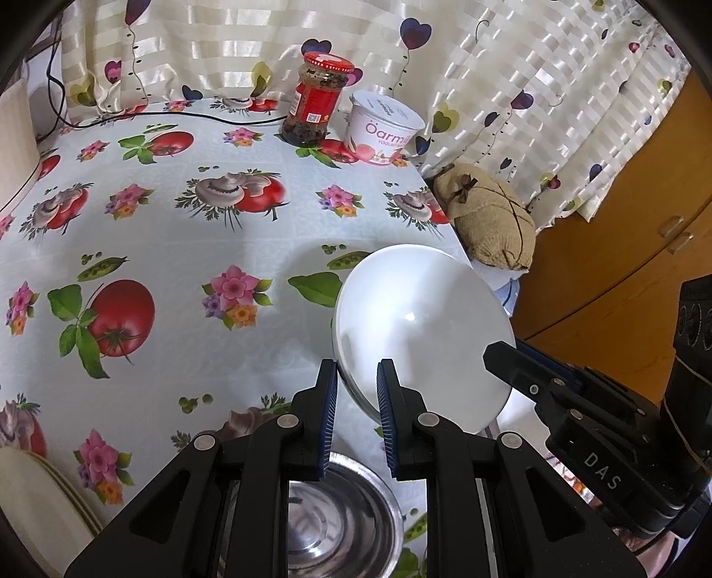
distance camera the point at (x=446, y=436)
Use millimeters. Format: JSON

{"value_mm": 71}

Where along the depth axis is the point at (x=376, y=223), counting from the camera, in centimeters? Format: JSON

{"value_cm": 30.8}

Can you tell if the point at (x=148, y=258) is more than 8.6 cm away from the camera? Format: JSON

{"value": true}

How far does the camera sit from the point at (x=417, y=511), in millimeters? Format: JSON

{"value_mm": 170}

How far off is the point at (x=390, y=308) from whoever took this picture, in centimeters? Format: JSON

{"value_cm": 17.6}

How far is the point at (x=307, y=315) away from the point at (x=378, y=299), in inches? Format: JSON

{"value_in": 3.0}

